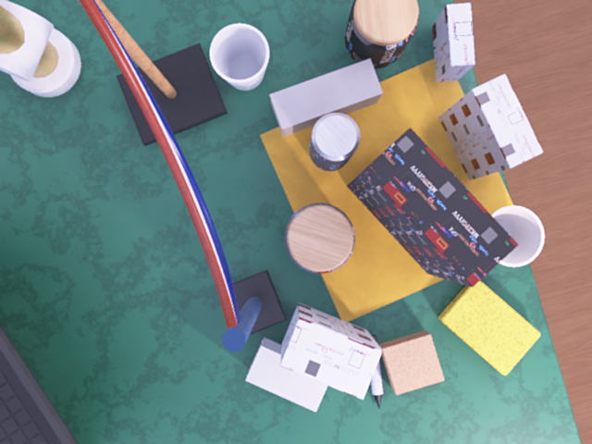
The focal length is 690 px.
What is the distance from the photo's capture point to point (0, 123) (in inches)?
34.72

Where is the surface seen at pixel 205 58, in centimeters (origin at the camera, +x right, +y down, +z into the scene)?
(-11.4, -20.7, 87.1)

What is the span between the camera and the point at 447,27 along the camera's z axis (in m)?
0.804

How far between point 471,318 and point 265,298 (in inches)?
10.09

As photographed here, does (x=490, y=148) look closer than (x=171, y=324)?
Yes

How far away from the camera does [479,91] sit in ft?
2.342

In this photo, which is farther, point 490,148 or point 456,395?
point 456,395

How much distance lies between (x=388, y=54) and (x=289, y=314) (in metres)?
0.346

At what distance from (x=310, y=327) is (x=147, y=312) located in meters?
0.257

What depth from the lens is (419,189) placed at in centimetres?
65.5

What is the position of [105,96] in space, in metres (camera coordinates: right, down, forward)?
(-0.245, -0.161, 0.883)

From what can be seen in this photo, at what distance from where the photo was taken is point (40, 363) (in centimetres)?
87.7

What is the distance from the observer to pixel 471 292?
2.789ft

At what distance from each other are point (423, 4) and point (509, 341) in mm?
442

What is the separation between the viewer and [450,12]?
798mm

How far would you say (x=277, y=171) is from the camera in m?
0.881

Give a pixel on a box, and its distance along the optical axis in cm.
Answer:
(453, 43), 79.8 cm

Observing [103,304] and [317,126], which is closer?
[317,126]
